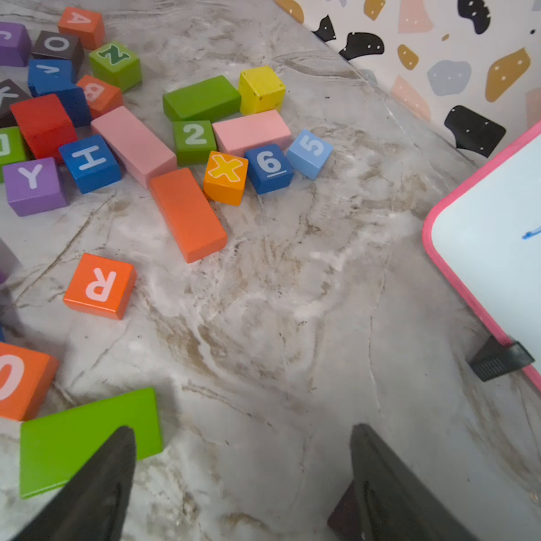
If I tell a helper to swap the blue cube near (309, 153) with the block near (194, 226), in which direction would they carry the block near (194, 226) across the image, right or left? right
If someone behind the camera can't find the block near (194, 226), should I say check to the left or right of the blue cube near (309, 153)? left
